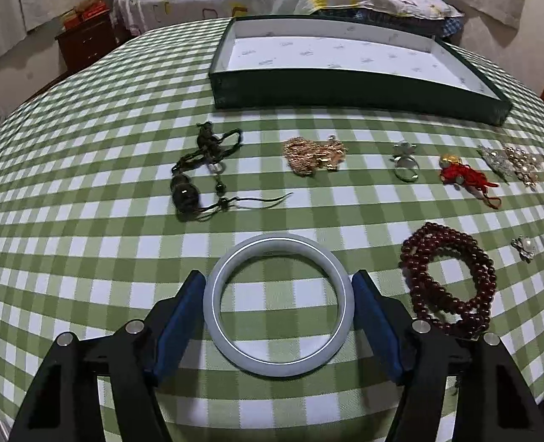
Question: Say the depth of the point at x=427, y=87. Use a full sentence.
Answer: Relative to the camera, the point at x=427, y=87 sits at a depth of 7.0 inches.

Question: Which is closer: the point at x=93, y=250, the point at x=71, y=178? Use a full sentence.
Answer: Looking at the point at x=93, y=250 and the point at x=71, y=178, what sits nearer the lens is the point at x=93, y=250.

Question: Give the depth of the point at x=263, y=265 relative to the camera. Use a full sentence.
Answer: Relative to the camera, the point at x=263, y=265 sits at a depth of 5.1 inches.

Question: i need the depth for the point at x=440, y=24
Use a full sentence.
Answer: The point at x=440, y=24 has a depth from the camera of 33.4 inches.

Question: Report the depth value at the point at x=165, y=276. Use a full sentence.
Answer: Relative to the camera, the point at x=165, y=276 sits at a depth of 5.0 inches.

